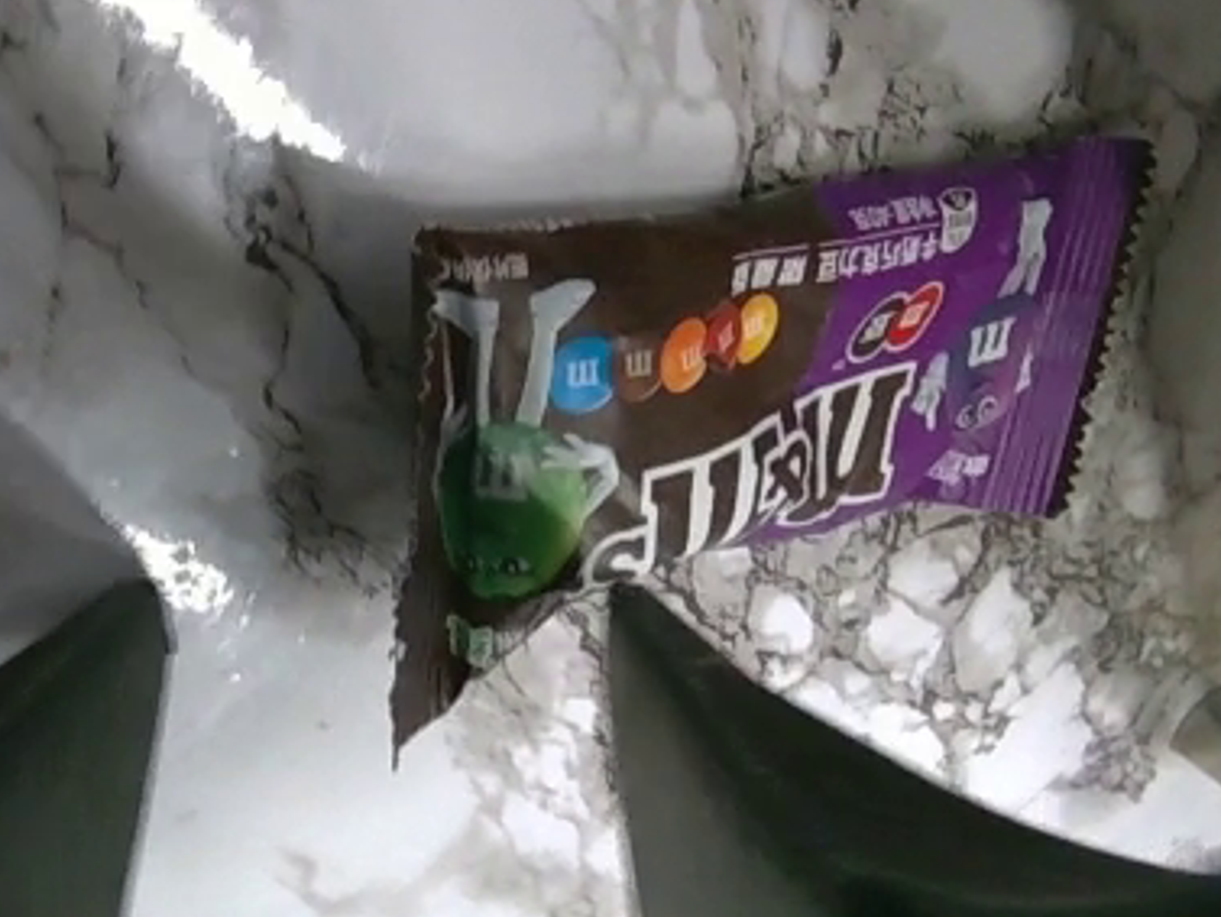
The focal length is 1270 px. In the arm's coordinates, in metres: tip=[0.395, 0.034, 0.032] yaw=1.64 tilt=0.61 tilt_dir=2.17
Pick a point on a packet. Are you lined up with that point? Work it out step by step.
Packet: at (801, 361)
Where the gripper would land if it went straight down: (378, 609)
Gap right in the picture ~ 0.065 m
Gap up in the picture ~ 0.015 m
Picture right, in the arm's axes = (cos(yaw), sin(yaw)) = (cos(1.64), sin(1.64)) = (-0.069, 0.998)
Picture up, in the arm's axes = (-sin(yaw), cos(yaw)) = (-0.998, -0.069)
Move = gap right * picture right + gap up * picture up = 0.065 * (-0.069, 0.998) + 0.015 * (-0.998, -0.069) = (-0.019, 0.064) m
Goal = tip + move = (0.395, 0.034) + (-0.019, 0.064) = (0.376, 0.098) m
Distance to move = sqrt((-0.019)**2 + 0.064**2) = 0.067 m
Lined up (within 0.02 m)? 0.067 >= 0.02, so no
